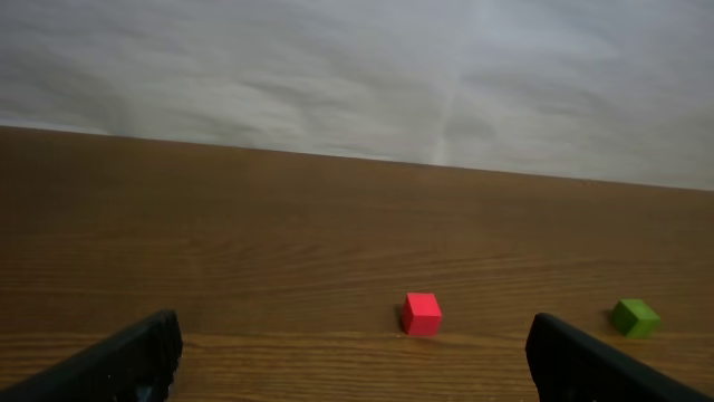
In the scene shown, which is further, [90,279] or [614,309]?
[614,309]

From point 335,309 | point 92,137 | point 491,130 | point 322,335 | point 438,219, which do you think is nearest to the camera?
point 322,335

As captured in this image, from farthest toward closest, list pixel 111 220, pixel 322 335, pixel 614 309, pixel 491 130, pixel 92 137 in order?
pixel 491 130 > pixel 92 137 > pixel 111 220 > pixel 614 309 > pixel 322 335

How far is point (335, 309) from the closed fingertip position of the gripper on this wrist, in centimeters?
24.6

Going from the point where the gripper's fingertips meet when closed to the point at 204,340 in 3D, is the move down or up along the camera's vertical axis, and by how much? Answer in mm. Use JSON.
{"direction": "down", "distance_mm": 75}

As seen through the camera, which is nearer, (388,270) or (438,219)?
(388,270)

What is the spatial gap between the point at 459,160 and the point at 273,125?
345 mm

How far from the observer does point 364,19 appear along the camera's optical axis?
541mm

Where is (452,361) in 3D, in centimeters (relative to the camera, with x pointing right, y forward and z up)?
(8.6, 30.1, -13.3)

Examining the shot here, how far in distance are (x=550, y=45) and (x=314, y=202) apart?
467 millimetres

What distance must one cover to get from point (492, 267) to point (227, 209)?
32.9 cm

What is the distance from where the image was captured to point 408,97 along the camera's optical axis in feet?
1.999

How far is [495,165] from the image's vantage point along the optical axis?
2.277 feet

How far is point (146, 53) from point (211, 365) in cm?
47.6

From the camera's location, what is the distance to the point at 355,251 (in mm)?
414

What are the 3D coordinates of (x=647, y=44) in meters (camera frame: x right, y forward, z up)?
(0.503, 0.604, 0.266)

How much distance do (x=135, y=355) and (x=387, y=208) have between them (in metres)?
0.445

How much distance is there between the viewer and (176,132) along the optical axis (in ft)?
1.964

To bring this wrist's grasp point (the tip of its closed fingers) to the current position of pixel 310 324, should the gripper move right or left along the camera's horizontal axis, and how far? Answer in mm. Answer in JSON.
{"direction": "left", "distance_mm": 34}

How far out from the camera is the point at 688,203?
69.1cm

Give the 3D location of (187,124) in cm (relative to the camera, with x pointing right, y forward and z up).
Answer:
(-26.5, 59.4, 12.7)

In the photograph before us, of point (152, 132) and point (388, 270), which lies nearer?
point (388, 270)

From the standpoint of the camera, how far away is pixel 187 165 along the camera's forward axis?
0.537m

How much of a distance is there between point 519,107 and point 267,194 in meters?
0.465

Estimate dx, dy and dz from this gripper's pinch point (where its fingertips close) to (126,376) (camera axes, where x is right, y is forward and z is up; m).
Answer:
(-0.048, -0.019, -0.002)

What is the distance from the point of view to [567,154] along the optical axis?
697 millimetres

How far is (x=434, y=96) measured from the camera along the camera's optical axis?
0.613 metres
